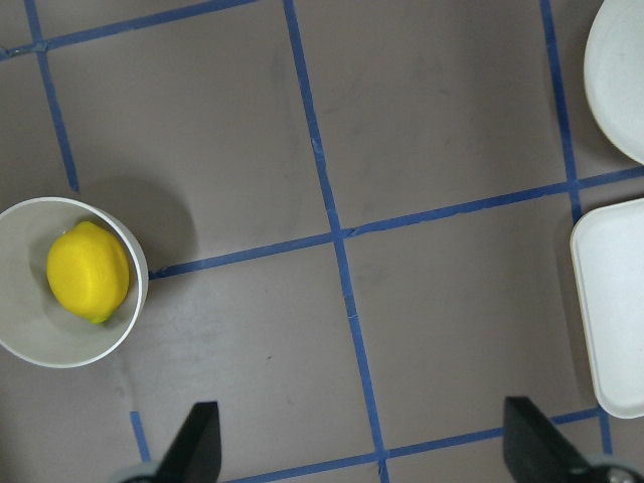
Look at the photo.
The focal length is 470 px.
What's the forward offset of the bowl @ (29,341) from the fingertips along the tool axis?
[1] 3.4 inches
[2] 10.3 inches
[3] 5.9 inches
[2] 10.3 inches
